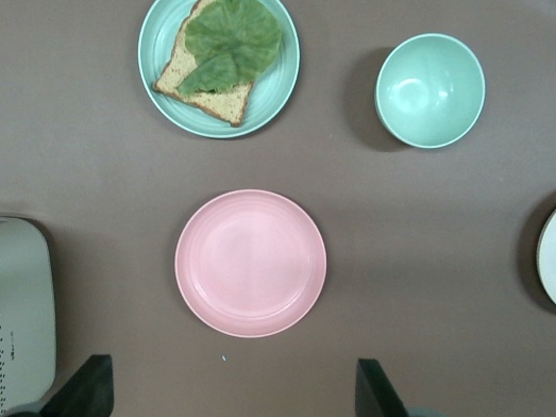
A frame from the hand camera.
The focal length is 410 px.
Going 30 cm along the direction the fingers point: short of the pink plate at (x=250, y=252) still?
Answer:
Yes.
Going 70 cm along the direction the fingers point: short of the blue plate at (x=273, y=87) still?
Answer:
No.
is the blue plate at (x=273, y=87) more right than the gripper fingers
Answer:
Yes.
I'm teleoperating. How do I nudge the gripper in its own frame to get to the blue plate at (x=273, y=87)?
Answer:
2.5 cm to the right / 20.6 cm up / 38.5 cm forward.
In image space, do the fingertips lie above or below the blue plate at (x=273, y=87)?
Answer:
Below.
